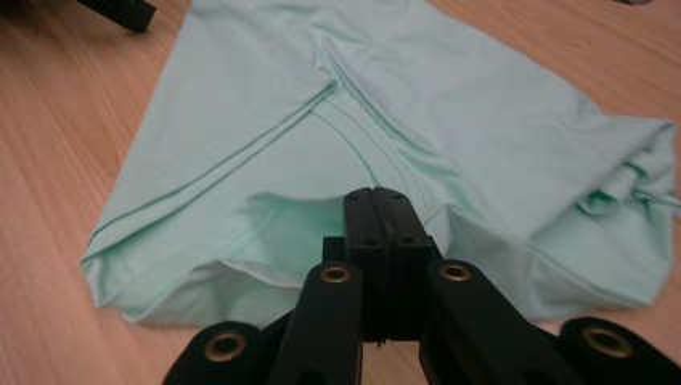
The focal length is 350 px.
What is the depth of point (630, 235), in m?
0.176
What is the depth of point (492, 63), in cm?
23.5
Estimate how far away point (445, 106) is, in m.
0.215
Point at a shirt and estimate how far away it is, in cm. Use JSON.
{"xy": [448, 113], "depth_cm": 21.2}
